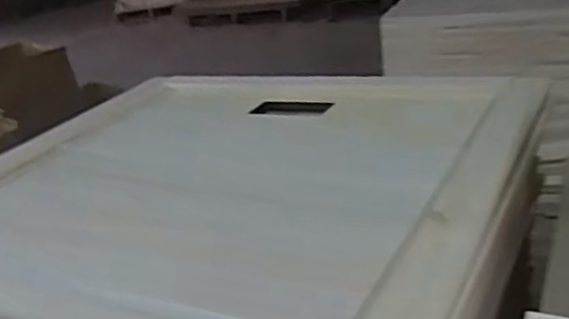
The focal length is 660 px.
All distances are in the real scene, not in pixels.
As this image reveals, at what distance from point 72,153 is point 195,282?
0.30 m

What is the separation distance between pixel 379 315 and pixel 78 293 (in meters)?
0.20

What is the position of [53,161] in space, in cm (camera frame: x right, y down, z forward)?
(-22.5, 0.2, 64.0)

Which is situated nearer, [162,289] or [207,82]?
[162,289]

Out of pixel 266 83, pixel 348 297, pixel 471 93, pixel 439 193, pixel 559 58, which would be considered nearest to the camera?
pixel 348 297

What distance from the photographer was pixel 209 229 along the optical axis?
0.49 meters

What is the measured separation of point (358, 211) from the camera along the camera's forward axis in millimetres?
468

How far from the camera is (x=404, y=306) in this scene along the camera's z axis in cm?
35.6

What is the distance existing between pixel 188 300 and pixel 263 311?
5.3 cm

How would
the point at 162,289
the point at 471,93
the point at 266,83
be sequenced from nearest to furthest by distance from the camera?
1. the point at 162,289
2. the point at 471,93
3. the point at 266,83

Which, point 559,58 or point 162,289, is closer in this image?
point 162,289

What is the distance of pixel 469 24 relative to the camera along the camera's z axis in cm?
130.0

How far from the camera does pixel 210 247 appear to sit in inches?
18.35

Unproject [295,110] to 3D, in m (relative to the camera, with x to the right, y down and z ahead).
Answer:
(0.012, -0.053, 0.718)

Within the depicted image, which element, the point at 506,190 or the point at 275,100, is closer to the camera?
the point at 506,190

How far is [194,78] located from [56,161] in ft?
0.77

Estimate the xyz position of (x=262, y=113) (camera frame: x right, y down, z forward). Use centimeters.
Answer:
(-2.4, -4.9, 70.9)

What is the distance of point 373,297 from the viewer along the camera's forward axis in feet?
1.22

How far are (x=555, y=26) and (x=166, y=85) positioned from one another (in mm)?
843

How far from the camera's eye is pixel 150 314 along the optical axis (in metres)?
0.39

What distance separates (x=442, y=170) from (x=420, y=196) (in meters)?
0.03

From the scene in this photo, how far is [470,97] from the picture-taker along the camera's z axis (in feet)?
2.21

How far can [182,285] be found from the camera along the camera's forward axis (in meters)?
0.42
